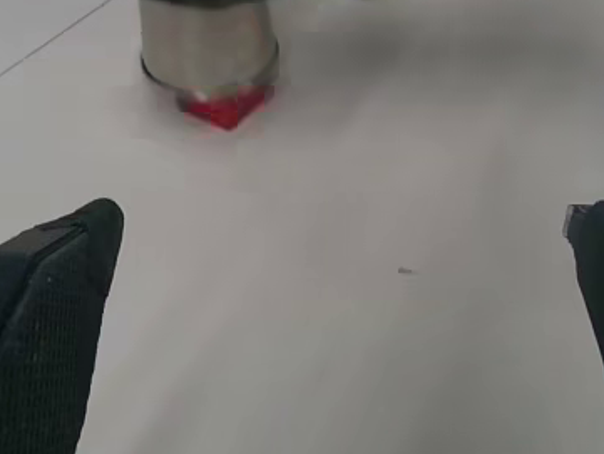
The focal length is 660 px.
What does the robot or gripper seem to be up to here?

Possibly covering or uncovering something with a cup

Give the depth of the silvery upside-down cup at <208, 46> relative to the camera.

~25.0 cm

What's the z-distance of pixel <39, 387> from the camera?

~7.3 cm

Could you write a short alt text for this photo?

A gripper's dark fingers frame a white surface with a metallic container and a red object near the top.

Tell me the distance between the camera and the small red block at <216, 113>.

~28.3 cm

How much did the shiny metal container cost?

I can't tell its price from the photo.

